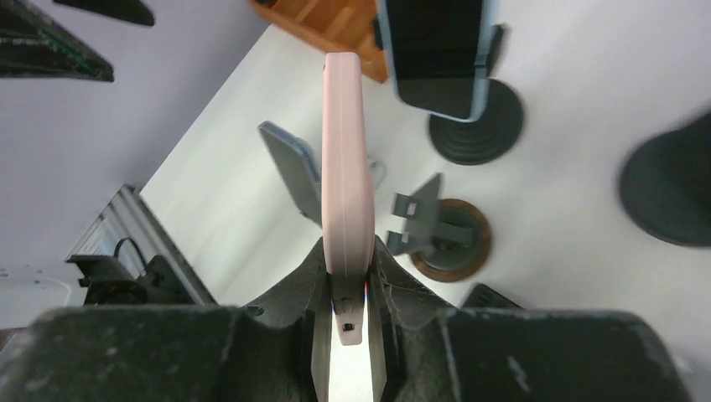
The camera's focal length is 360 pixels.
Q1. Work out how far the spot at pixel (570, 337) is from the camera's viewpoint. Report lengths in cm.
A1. ~3.3 centimeters.

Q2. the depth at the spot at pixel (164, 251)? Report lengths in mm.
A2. ~584 millimeters.

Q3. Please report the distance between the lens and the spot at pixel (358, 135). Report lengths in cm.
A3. ~10.2 centimeters.

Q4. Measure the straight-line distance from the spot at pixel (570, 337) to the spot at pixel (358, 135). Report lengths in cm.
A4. ~7.8 centimeters.

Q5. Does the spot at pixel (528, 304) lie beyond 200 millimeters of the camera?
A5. Yes.

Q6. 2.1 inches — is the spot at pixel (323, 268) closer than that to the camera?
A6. No.

